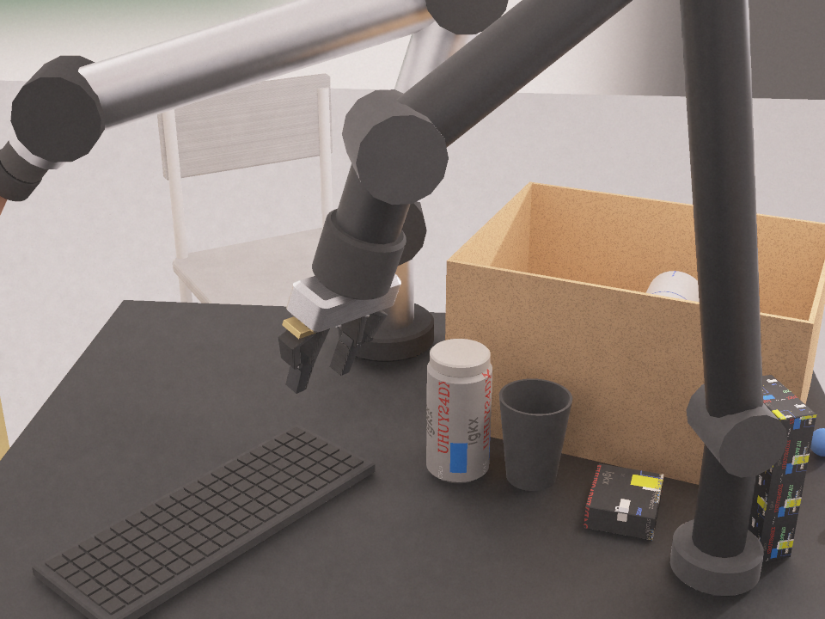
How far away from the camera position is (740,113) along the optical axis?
873mm

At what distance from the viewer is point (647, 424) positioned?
1.239 meters

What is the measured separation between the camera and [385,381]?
4.779 ft

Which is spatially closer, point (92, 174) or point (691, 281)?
point (691, 281)

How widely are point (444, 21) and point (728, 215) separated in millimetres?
537

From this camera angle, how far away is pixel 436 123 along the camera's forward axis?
0.793 m

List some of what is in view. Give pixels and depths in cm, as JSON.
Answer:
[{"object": "cup", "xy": [533, 432], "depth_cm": 118.8}, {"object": "box", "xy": [624, 501], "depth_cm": 116.6}]

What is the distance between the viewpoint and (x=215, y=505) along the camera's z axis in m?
1.178

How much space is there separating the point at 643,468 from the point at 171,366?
0.641m

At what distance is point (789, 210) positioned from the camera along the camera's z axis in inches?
166.24

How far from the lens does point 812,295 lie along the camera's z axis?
4.612ft

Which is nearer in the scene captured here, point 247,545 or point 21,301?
point 247,545

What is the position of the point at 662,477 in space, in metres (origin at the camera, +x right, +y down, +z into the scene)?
(0.272, 0.183, 1.207)

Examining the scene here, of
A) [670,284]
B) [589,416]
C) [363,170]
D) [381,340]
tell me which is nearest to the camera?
[363,170]

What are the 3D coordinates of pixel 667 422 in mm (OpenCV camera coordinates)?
(283, 126, 1228)

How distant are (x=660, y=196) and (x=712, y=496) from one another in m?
3.440

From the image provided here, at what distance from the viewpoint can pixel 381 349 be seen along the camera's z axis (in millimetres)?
1492

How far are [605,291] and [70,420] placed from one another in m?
0.673
